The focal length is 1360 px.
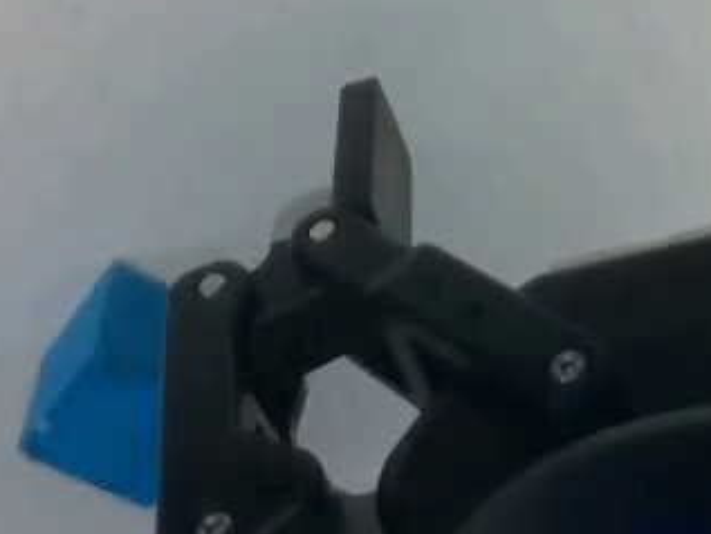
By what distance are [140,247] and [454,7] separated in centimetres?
13.5

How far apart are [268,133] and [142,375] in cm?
8.6

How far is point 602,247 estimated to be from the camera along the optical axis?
0.472 m

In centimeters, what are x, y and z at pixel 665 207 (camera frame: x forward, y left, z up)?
(46.3, -10.7, 2.0)

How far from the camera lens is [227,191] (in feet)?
1.491

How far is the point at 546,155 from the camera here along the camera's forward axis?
0.450m

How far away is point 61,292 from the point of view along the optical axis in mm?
476

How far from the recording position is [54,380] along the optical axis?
0.455 metres

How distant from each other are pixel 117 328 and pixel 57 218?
0.044 m

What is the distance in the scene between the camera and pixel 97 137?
0.442m

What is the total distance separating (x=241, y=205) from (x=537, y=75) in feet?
0.353

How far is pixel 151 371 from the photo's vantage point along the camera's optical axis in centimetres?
44.0

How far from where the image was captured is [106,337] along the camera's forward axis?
437 mm

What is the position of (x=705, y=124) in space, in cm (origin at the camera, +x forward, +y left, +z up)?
(44.5, -11.6, 4.7)

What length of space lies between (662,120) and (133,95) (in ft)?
0.561

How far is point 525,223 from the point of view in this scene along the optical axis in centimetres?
46.5

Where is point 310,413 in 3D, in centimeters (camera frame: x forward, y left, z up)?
(51.3, 1.7, -5.5)

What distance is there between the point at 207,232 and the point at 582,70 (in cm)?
13.6
